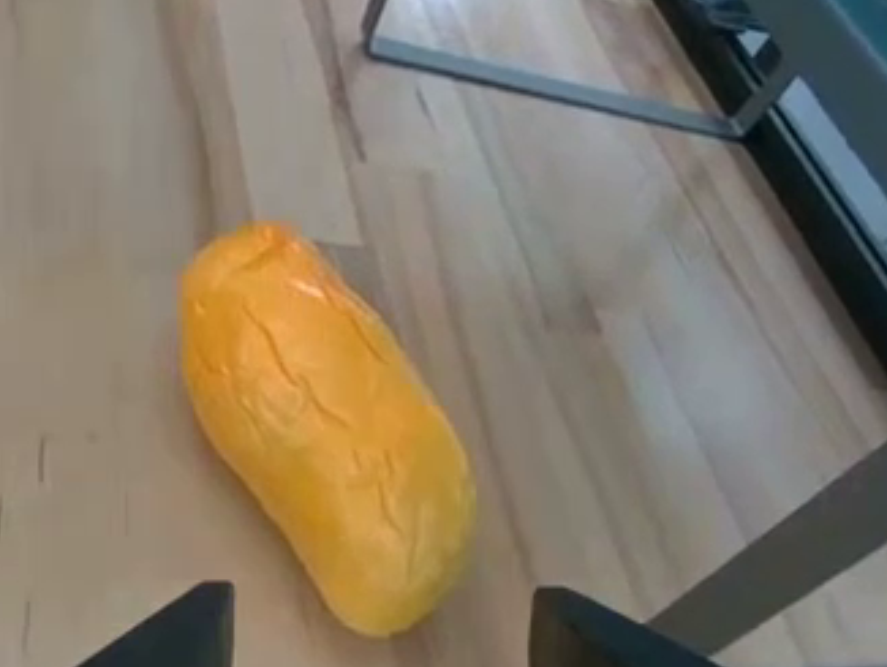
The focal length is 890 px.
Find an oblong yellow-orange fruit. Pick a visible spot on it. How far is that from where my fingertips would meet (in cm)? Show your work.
Where the fingertips would meet: at (400, 617), depth ~ 10.9 cm
Oblong yellow-orange fruit: at (325, 466), depth ~ 21.5 cm
Ahead = object depth - fingertip depth = 21.5 - 10.9 = 10.6 cm
Right of the fingertips ~ -0.8 cm
Down from the fingertips ~ -1.9 cm
Straight-line distance = sqrt(ahead**2 + right**2 + down**2) = sqrt(10.6**2 + (-0.8)**2 + (-1.9)**2) = 10.8 cm
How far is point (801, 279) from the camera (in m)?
0.421
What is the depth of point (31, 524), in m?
0.226
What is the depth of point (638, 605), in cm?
27.6
